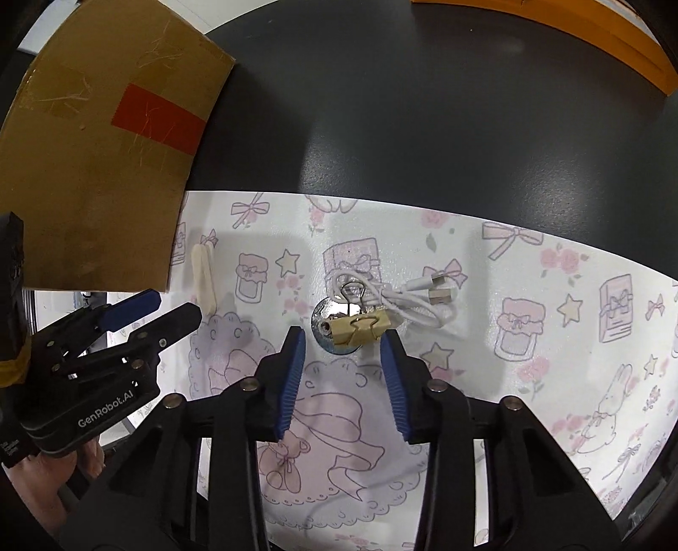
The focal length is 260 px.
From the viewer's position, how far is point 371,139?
0.528ft

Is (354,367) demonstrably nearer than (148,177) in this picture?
Yes

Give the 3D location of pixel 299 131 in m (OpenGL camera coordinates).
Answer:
(-0.032, 0.114, -0.183)

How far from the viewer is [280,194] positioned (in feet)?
0.608

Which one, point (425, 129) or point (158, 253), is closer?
point (425, 129)

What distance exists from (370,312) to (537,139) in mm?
163

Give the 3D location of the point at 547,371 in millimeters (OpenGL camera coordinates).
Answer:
(127, -60, -114)

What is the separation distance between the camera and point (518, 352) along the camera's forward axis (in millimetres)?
123

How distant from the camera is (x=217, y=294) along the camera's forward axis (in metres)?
0.206

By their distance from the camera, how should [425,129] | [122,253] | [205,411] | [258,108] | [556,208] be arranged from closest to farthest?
1. [205,411]
2. [556,208]
3. [425,129]
4. [122,253]
5. [258,108]

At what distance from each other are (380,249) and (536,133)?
0.138m

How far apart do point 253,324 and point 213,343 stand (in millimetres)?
55

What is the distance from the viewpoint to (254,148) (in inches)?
7.83

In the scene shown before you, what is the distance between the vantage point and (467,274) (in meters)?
0.137

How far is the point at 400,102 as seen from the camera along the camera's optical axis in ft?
0.504

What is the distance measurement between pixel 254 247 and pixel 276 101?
0.445 feet

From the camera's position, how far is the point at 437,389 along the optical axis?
0.076 m
